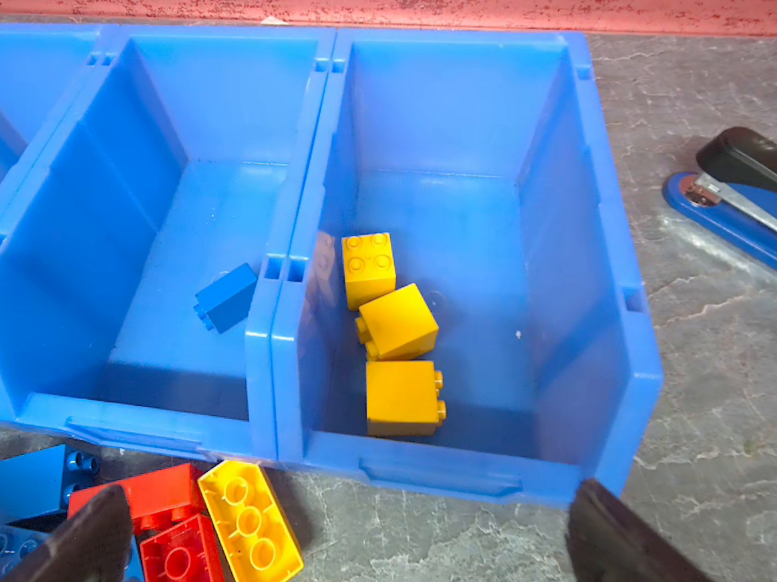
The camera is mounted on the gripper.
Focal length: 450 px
Query: In the wrist view, how should the gripper be shifted to sit in line with the yellow lego seen at (254,532)?
Result: 4.7 centimeters to the left; 13.3 centimeters down
Query: Checking alignment with the stapler seen at (753,196): does the arm go left or right?
Result: Right
Query: Is the yellow brick seen at (366,252) to the gripper's left or to its right?
Result: Right
